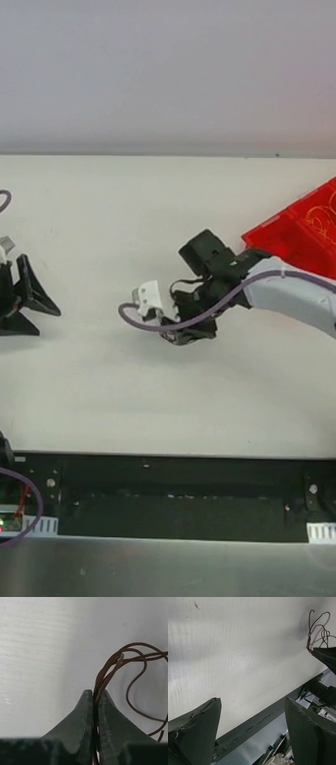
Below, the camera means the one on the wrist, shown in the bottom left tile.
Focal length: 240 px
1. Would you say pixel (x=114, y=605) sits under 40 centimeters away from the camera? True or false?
True.
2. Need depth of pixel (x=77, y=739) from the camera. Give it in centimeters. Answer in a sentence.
Pixel (x=77, y=739) appears at a camera distance of 7.9 centimeters.
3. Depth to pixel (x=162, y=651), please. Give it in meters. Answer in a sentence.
From the lens, pixel (x=162, y=651) is about 0.178 meters away.
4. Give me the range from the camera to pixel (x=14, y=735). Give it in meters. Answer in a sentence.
Pixel (x=14, y=735) is at a depth of 0.206 meters.
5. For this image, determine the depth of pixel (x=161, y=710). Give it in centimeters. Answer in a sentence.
The estimated depth of pixel (x=161, y=710) from the camera is 19.2 centimeters.
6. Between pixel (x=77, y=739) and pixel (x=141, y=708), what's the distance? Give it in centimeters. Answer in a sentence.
distance from pixel (x=77, y=739) to pixel (x=141, y=708) is roughly 12.3 centimeters
